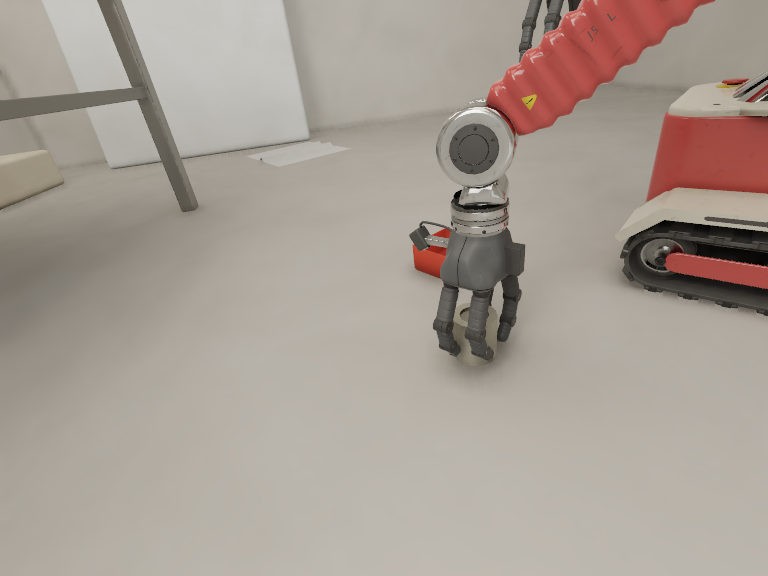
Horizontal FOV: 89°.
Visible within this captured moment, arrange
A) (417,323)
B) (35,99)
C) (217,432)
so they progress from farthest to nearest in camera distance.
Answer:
(35,99) > (417,323) > (217,432)

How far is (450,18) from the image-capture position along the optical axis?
2.348m

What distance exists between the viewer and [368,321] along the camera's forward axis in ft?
1.988

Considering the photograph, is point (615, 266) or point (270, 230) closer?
point (615, 266)

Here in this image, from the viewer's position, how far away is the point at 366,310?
634 mm

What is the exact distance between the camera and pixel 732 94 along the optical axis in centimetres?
56.7

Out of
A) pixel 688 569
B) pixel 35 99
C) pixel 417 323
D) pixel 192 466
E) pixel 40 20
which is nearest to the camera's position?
pixel 688 569

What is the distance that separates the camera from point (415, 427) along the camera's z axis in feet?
1.381

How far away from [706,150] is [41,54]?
3227 mm

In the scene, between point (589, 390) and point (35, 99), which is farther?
point (35, 99)

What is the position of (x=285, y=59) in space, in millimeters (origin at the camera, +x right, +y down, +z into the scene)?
(-538, -1249, 2125)

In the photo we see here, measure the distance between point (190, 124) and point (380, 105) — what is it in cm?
116.2

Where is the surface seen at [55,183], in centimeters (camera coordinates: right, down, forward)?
(-169.6, -53.9, 200.8)

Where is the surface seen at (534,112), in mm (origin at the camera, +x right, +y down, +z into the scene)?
(124, -144, 320)

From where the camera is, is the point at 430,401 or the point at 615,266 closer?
the point at 430,401

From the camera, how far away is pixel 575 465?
361mm

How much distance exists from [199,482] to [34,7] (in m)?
3.059

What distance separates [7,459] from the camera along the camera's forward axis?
1.494 feet

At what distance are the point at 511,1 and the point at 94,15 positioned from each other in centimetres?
229.5

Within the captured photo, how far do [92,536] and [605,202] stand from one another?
104.4 centimetres

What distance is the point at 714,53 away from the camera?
75.51 inches

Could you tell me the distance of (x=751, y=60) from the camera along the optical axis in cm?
174.7

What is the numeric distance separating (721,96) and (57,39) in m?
2.826
